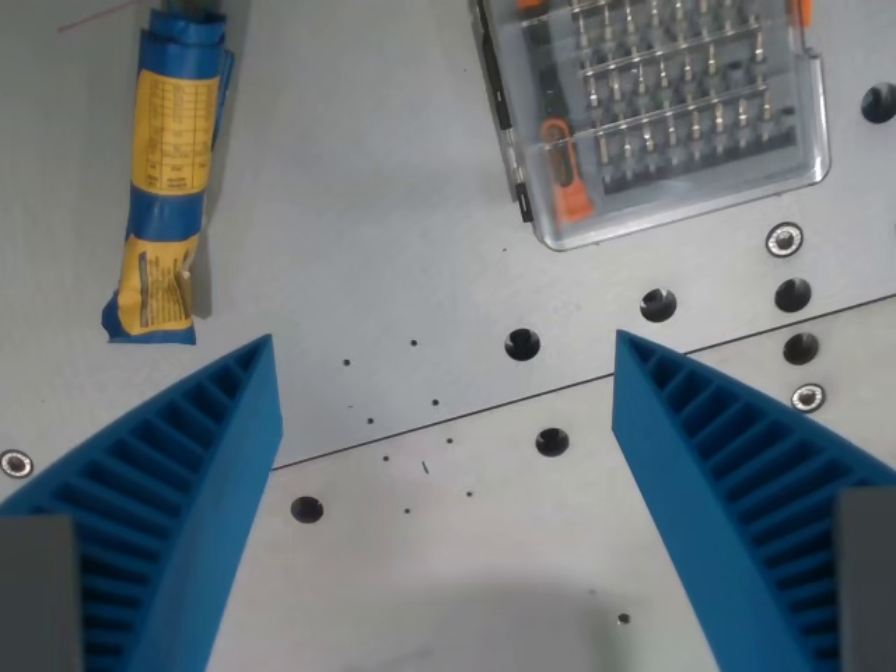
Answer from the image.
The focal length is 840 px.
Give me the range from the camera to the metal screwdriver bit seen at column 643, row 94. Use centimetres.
36.6
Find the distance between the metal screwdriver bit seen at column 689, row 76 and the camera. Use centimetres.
36.4
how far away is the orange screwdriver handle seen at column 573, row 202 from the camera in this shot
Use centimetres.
38.2
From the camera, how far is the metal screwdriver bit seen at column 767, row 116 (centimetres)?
37.2
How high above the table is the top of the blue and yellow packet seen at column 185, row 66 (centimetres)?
3.6
